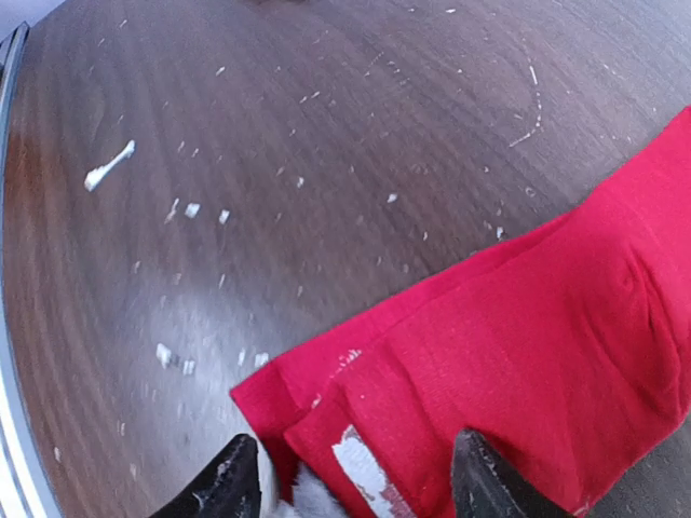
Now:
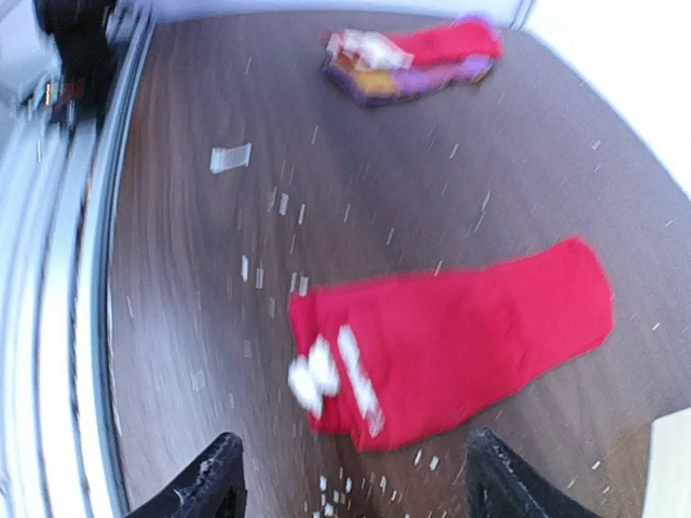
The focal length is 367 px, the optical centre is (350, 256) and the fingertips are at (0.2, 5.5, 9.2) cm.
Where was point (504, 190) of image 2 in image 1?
[552, 44]
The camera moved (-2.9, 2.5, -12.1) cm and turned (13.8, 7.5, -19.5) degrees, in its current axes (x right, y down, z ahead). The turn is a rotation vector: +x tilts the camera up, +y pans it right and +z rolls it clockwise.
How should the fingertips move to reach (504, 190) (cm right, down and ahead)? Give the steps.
Match in image 1: (552, 44)
Lens distortion: too large to triangulate
Depth ≈ 29.4 cm
Right of the camera ≈ 13.3 cm
Down from the camera ≈ -5.7 cm
From the fingertips = (right, down, depth) − fingertips = (13.3, -5.7, 29.4) − (0.2, 5.5, 9.2) = (13.1, -11.2, 20.2) cm
Is that point where the fingertips would close? no
